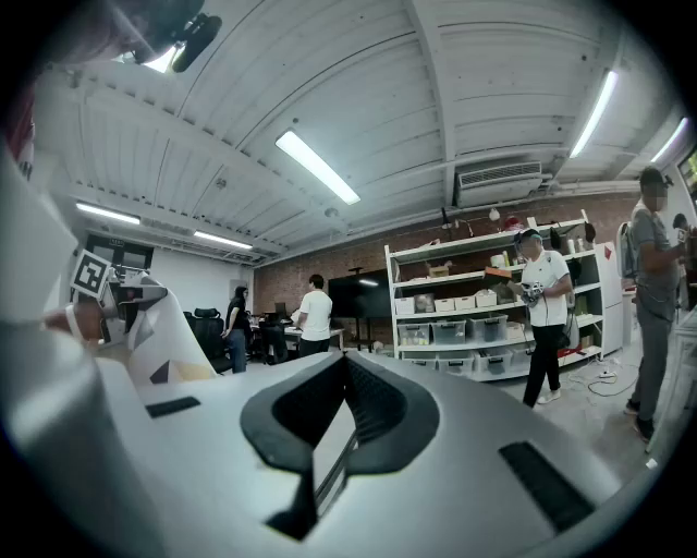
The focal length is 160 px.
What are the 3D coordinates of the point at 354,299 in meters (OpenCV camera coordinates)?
(0.103, 0.430, 2.680)

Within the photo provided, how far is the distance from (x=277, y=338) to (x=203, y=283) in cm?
355.2

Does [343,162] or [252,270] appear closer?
[343,162]

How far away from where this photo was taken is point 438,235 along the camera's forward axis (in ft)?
8.365

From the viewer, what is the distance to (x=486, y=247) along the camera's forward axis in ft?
6.614

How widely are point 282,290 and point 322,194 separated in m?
2.860

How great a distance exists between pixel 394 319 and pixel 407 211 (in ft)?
6.939

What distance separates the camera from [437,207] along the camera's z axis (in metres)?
2.687

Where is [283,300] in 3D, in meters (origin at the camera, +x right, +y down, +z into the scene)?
(-1.720, 0.727, 4.197)

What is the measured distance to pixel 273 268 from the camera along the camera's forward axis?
181.04 inches

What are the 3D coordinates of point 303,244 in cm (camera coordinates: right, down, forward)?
(-117.6, -74.2, 420.0)

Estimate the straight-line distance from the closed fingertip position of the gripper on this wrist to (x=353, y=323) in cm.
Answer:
305.5

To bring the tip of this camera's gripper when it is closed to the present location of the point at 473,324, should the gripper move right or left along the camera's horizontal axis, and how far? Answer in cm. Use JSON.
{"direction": "right", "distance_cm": 148.5}

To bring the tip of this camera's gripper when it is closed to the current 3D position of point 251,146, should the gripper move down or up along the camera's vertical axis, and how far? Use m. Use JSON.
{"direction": "up", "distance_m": 1.449}

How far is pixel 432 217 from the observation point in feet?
8.409

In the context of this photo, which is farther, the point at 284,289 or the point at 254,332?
the point at 284,289

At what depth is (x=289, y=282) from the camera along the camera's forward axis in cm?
417.7

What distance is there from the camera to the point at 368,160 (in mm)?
1811

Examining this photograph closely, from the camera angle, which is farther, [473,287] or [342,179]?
[473,287]

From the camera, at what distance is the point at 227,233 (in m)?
3.048

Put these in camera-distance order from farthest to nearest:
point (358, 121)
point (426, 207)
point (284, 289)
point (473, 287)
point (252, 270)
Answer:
point (252, 270) → point (284, 289) → point (426, 207) → point (473, 287) → point (358, 121)

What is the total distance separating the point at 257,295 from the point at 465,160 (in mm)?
5839

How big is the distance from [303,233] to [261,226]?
939 mm

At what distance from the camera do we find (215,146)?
1159mm

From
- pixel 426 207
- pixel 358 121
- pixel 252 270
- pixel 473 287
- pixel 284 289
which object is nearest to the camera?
pixel 358 121

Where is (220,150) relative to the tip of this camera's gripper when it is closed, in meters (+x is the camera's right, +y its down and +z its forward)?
(-1.326, -1.328, 1.115)

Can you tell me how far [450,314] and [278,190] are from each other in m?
2.672
